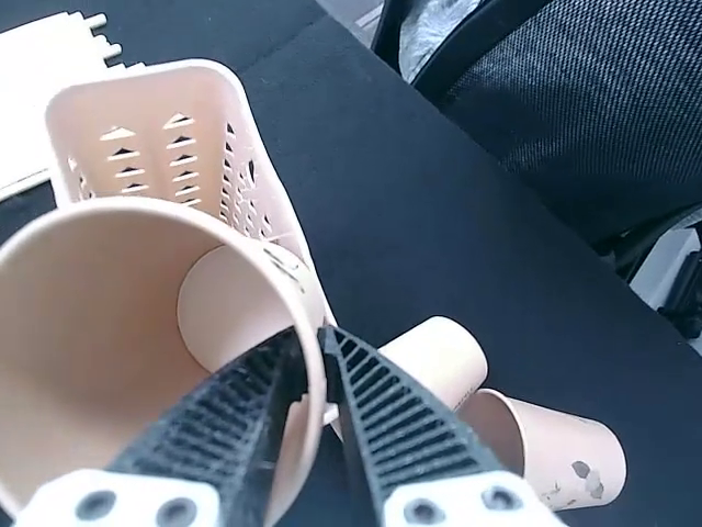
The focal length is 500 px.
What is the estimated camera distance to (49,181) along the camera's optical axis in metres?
0.334

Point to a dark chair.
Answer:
[572, 99]

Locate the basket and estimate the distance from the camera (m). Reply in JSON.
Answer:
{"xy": [165, 121], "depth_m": 0.216}

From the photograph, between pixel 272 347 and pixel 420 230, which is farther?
pixel 420 230

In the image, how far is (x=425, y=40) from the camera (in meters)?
0.559

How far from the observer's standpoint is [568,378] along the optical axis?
0.364 metres

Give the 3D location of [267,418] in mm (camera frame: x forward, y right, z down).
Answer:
(97, -15, 32)

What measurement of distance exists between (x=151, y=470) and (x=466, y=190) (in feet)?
1.139

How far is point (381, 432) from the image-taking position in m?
0.092

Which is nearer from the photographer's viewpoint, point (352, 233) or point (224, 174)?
point (224, 174)

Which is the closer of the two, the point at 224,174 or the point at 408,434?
the point at 408,434

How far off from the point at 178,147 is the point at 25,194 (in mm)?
160

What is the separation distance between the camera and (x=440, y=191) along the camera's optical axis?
0.388 metres

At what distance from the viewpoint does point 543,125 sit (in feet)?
1.696

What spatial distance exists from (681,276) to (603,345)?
88.8 centimetres

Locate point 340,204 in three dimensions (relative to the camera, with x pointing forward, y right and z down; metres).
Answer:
(0.367, -0.003, -0.038)

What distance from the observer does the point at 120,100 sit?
0.199 m

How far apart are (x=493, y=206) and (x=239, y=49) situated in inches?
9.16

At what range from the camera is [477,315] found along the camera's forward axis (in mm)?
364

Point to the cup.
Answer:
(132, 317)
